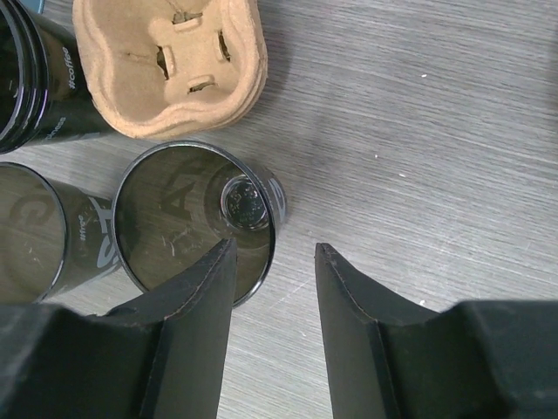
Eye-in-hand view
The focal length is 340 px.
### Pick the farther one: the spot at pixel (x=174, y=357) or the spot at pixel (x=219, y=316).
the spot at pixel (x=219, y=316)

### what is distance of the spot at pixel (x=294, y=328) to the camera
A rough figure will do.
10 inches

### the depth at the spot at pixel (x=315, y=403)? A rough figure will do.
11 inches

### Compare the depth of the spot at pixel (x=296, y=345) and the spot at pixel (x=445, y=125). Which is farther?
the spot at pixel (x=296, y=345)

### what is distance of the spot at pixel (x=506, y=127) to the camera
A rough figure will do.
8 inches

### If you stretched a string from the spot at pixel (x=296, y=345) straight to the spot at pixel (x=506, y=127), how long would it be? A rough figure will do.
8 inches

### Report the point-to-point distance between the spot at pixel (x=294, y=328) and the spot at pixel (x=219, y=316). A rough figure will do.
7 inches

